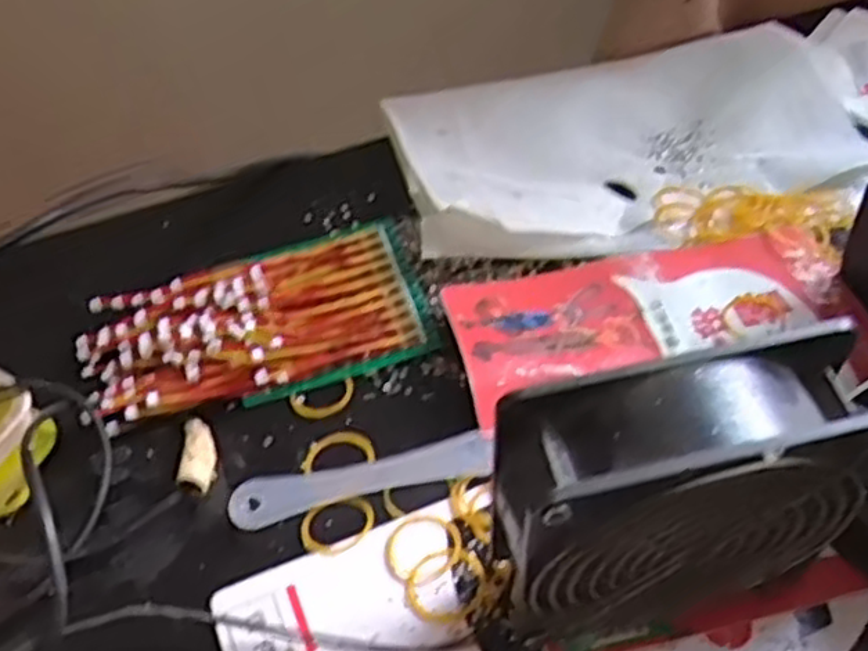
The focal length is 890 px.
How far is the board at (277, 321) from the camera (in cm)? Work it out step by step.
Opposite edges: (80, 375), (420, 283)
Real span ≈ 17.8 cm
Span in the image = √((420 - 80)² + (375 - 283)²) = 352 px
Depth = focal length × real span / span in the image = 890 × 17.8 / 352 = 45.0 cm
